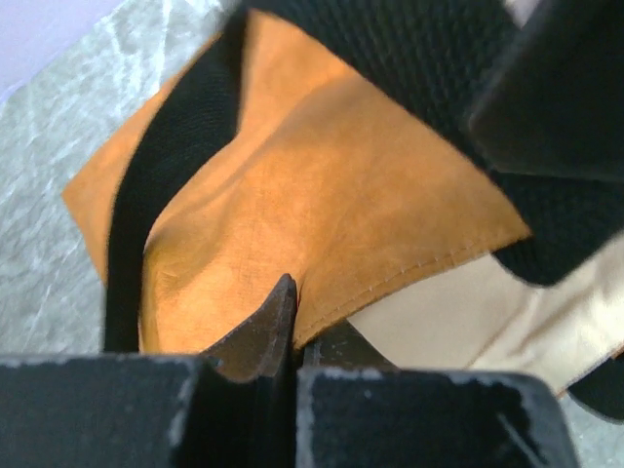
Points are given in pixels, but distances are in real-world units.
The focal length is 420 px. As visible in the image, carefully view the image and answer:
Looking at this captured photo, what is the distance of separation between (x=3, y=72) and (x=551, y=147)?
1.757ft

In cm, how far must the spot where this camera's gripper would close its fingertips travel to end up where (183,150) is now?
8.2

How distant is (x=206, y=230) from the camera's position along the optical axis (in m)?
0.18

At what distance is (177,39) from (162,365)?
446mm

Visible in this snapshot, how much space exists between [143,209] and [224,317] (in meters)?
0.06

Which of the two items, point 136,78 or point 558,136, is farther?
point 136,78

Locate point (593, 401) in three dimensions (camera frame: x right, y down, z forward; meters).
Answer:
(0.137, 0.081, 0.198)

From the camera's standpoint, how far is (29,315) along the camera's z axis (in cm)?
40.9

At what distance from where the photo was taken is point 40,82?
45.1cm

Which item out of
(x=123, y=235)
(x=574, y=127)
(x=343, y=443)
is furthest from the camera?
(x=123, y=235)

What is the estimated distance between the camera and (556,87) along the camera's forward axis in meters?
0.05

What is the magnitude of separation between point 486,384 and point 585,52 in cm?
3.6

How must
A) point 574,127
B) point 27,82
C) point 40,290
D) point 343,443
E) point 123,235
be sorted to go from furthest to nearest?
1. point 27,82
2. point 40,290
3. point 123,235
4. point 574,127
5. point 343,443

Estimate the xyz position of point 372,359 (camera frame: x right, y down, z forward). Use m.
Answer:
(0.012, 0.024, 0.079)

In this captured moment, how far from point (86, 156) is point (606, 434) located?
493 mm

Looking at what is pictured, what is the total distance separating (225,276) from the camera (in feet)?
0.57

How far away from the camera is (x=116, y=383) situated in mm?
33

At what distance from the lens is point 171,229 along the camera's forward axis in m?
0.19

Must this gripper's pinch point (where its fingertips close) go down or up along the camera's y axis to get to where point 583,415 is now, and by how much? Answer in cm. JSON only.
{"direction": "down", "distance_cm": 10.6}

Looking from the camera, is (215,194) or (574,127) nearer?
(574,127)

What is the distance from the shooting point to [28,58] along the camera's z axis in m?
0.44

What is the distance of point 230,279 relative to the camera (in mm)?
171

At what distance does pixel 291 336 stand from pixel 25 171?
0.46m

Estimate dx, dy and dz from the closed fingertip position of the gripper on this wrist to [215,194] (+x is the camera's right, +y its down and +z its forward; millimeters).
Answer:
(-40, -36, 35)

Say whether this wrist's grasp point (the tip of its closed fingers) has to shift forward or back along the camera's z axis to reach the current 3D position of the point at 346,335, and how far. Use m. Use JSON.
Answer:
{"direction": "back", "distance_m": 0.057}

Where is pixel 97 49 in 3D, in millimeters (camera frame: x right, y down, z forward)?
(-222, -191, 438)
